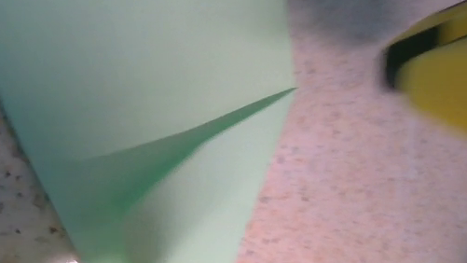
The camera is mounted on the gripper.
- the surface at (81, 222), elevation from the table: 0.0 cm.
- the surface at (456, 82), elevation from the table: 7.0 cm.
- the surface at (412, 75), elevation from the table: 5.9 cm.
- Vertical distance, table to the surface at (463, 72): 7.2 cm.
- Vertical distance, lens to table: 10.6 cm.
